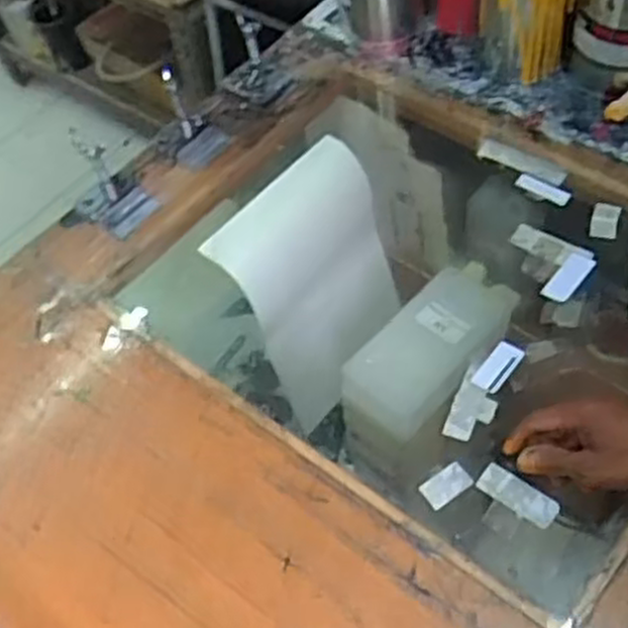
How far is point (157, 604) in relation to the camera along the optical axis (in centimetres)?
64.0

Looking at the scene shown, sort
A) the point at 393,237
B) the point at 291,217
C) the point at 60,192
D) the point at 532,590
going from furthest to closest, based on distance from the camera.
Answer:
the point at 60,192, the point at 393,237, the point at 291,217, the point at 532,590

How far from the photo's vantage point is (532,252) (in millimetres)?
796

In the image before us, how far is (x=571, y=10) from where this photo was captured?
0.864 m

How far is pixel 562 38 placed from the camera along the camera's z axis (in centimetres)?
88.6

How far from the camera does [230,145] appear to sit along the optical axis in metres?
0.927

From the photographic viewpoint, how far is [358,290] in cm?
95.1

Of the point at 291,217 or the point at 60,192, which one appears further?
the point at 60,192

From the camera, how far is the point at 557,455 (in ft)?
2.041

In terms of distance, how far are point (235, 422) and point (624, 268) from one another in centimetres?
40.0

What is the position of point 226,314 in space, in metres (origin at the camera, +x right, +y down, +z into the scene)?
(-0.157, 0.003, 1.490)

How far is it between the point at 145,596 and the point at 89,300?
0.992ft

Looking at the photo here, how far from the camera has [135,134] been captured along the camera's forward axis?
2009mm

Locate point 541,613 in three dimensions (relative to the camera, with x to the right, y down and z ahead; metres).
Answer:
(0.175, 0.231, 0.599)

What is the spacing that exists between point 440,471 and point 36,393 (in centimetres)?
38.2

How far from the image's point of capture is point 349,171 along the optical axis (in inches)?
35.44

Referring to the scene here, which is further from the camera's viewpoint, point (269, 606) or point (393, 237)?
point (393, 237)

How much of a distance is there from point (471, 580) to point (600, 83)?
0.578m

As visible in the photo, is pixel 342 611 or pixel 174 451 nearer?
pixel 342 611

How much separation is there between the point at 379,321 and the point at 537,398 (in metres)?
0.303

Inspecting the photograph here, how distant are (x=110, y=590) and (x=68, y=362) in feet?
0.751

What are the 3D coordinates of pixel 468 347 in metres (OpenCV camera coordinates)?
(0.166, 0.036, 0.852)

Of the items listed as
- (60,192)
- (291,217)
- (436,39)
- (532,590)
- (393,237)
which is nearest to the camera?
(532,590)
